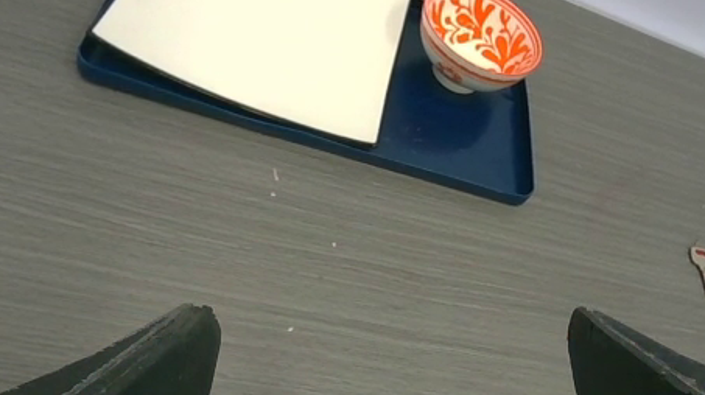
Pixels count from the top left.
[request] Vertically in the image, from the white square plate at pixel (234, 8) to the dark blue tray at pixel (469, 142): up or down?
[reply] down
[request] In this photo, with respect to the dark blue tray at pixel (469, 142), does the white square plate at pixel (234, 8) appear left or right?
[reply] left
